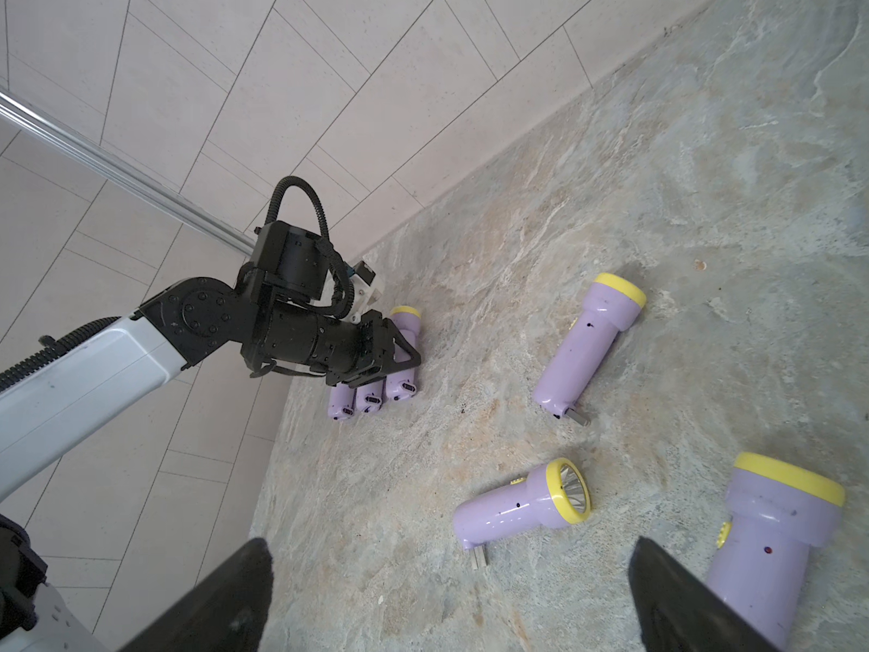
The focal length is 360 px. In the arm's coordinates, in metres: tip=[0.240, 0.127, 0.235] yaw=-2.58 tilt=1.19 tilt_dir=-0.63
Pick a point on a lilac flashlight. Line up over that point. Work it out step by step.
Lilac flashlight: at (785, 503)
Spot straight below the gripper: (690, 585)
Offset right in the picture: about 0.065 m
Offset up in the picture: about 0.031 m
Picture right, in the arm's axes = (cos(yaw), sin(yaw)) = (cos(-2.58), sin(-2.58)) = (-0.846, -0.533)
Picture up, in the arm's axes = (-sin(yaw), cos(yaw)) = (0.533, -0.846)
Move = offset right * picture right + offset up * picture up = 0.065 * (-0.846, -0.533) + 0.031 * (0.533, -0.846) = (-0.038, -0.061) m
Target = tip + move = (0.240, 0.127) + (-0.038, -0.061) = (0.202, 0.066) m
Distance to move = sqrt((-0.038)^2 + (-0.061)^2) = 0.072 m
Already lined up (within 0.02 m)? 0.072 >= 0.02, so no
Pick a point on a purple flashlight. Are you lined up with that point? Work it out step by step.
Purple flashlight: at (615, 302)
Spot straight below the gripper: (690, 585)
Offset right in the picture: about 0.014 m, after correcting for the viewing angle (in raw pixels, the point is left of the landing spot)
Offset up in the picture: about 0.185 m
Picture right, in the arm's axes = (cos(yaw), sin(yaw)) = (cos(-2.58), sin(-2.58)) = (-0.846, -0.533)
Picture up, in the arm's axes = (-sin(yaw), cos(yaw)) = (0.533, -0.846)
Move = offset right * picture right + offset up * picture up = 0.014 * (-0.846, -0.533) + 0.185 * (0.533, -0.846) = (0.087, -0.164) m
Target = tip + move = (0.240, 0.127) + (0.087, -0.164) = (0.327, -0.037) m
Distance to move = sqrt(0.087^2 + (-0.164)^2) = 0.186 m
Lined up (within 0.02 m)? 0.186 >= 0.02, so no
